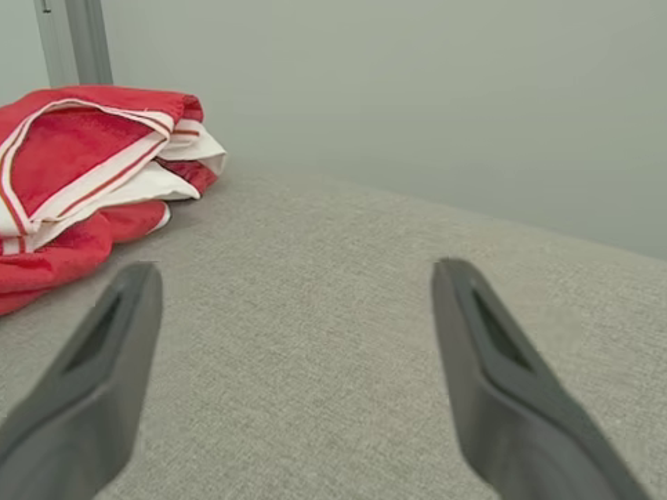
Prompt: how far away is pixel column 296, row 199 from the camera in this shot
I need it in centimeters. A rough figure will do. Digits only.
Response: 51

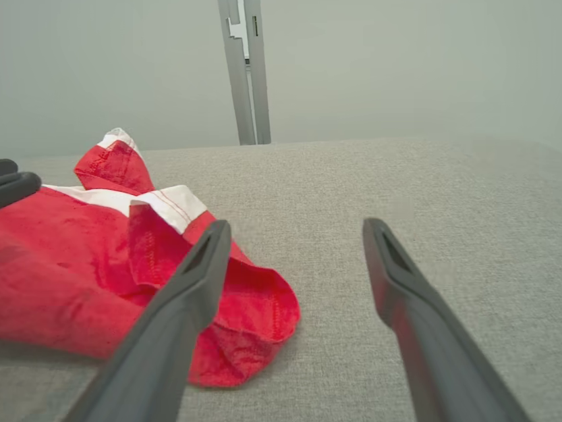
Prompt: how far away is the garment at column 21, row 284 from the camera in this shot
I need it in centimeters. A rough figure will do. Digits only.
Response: 19

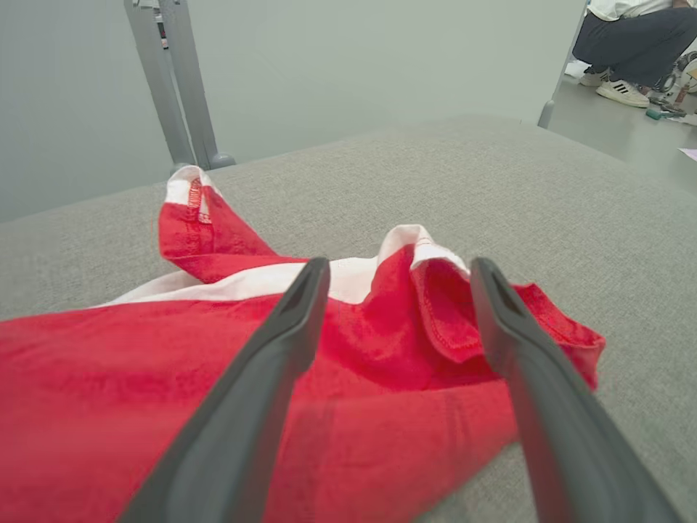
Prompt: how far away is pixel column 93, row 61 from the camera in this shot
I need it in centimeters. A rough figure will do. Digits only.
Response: 47

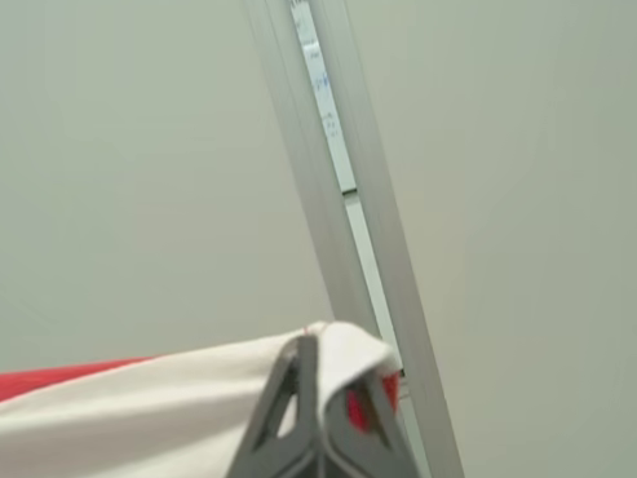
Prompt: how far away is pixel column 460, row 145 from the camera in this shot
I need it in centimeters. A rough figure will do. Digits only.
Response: 50

